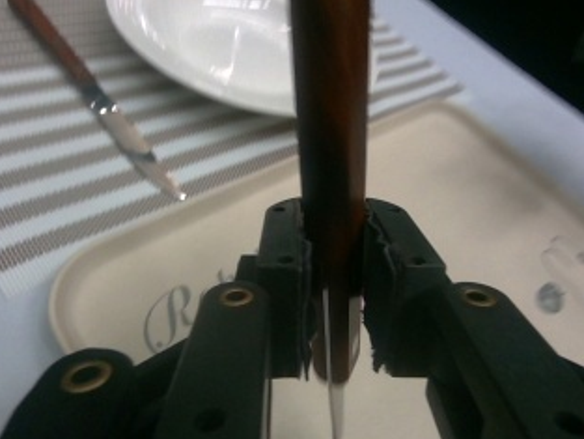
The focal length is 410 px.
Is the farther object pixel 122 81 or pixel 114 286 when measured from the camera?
pixel 122 81

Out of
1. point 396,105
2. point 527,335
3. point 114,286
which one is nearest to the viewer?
point 527,335

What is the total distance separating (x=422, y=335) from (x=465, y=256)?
0.740 ft

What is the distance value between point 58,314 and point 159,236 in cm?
6.2

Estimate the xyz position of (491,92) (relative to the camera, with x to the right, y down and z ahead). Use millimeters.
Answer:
(229, -146, 462)

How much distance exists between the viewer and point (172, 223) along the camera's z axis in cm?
21.9

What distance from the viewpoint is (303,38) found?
7.1cm

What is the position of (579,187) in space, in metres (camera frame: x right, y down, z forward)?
(0.284, -0.031, 0.395)

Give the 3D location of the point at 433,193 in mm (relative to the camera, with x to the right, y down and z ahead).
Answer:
(110, -20, 313)

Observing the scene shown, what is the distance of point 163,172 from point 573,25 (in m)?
0.66

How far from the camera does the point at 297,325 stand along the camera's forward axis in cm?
7.8

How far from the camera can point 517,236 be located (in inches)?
12.41

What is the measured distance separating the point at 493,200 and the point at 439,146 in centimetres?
6.5

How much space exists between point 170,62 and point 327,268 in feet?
0.73

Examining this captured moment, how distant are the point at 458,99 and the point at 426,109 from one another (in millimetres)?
74

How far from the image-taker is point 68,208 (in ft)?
0.70

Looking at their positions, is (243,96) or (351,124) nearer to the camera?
(351,124)

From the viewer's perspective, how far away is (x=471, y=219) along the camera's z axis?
310 mm

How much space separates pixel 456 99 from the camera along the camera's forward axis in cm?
42.3

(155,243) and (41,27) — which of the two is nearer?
(155,243)

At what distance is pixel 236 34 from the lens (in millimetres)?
352

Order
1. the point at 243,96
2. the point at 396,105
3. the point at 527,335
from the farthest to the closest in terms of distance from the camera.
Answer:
the point at 396,105 → the point at 243,96 → the point at 527,335

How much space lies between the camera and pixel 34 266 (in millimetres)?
191
